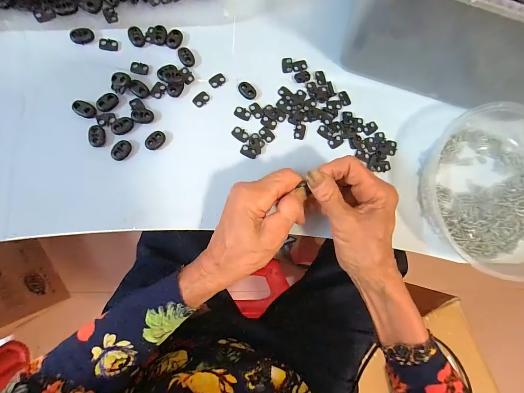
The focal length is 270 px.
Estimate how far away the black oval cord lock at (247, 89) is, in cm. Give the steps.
Opposite edges: (239, 83), (255, 98)
Physical span ≈ 2.4 cm
Span in the image = √((255 - 239)² + (98 - 83)²) = 22 px
Distance = focal length · physical span / span in the image = 270 · 2.4 / 22 = 29.5 cm
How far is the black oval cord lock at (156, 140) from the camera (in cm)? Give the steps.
Opposite edges: (147, 148), (163, 132)
Physical span ≈ 2.4 cm
Span in the image = √((163 - 147)² + (148 - 132)²) = 23 px
Distance = focal length · physical span / span in the image = 270 · 2.4 / 23 = 28.2 cm
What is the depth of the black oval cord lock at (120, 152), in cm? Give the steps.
Opposite edges: (111, 150), (131, 150)
Physical span ≈ 2.1 cm
Span in the image = 131 - 111 = 20 px
Distance = focal length · physical span / span in the image = 270 · 2.1 / 20 = 28.4 cm
